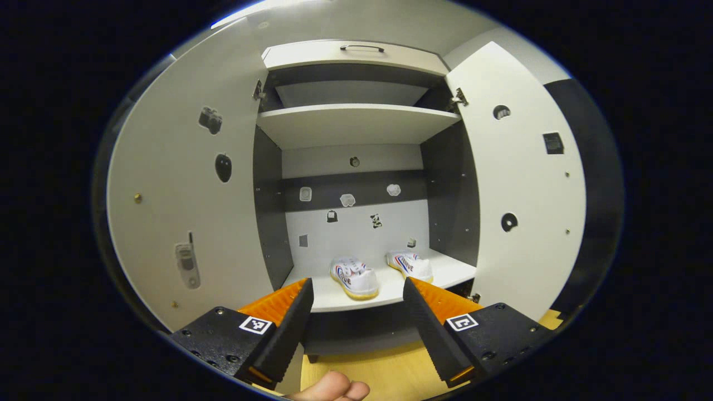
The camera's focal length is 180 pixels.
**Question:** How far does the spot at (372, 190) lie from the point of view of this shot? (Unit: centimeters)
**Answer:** 57.2 centimeters

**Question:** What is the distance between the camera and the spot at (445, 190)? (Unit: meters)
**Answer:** 0.478 meters

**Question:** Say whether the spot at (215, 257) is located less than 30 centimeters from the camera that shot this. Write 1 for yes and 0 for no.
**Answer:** 1

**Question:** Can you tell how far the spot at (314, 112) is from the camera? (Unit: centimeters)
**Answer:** 31.7 centimeters

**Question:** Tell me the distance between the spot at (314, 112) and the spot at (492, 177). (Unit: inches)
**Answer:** 15.8 inches

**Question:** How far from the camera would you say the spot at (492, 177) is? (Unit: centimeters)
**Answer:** 28.6 centimeters

